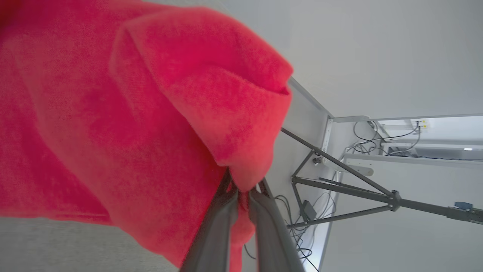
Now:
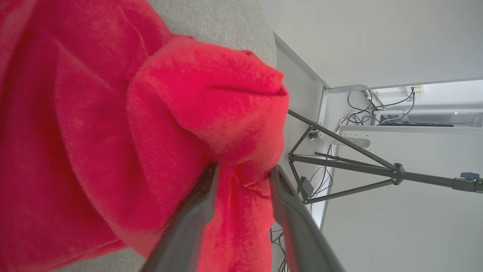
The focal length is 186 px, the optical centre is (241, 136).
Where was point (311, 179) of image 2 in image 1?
[314, 204]
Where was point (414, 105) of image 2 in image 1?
[420, 139]
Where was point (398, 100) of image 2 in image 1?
[404, 133]
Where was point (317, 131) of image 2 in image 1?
[321, 157]
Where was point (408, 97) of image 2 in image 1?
[414, 131]
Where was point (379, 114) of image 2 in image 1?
[387, 146]
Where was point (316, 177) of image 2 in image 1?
[320, 203]
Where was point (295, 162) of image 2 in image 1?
[298, 184]
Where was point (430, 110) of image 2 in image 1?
[437, 145]
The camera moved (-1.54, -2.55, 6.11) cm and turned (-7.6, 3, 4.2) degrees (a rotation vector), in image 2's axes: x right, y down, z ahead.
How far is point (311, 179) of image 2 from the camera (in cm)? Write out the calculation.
Match in image 1: (314, 204)
Lens distortion: small
With the camera's turn undone = (314, 204) rotated by (7.6, -3, -4.2) degrees = (304, 171)
Disparity in y = 171 - 179 = -8 px, too small to triangulate
Depth ≈ 97.9 cm
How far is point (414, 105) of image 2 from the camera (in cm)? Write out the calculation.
Match in image 1: (420, 139)
Lens distortion: too large to triangulate
Depth ≈ 124.0 cm
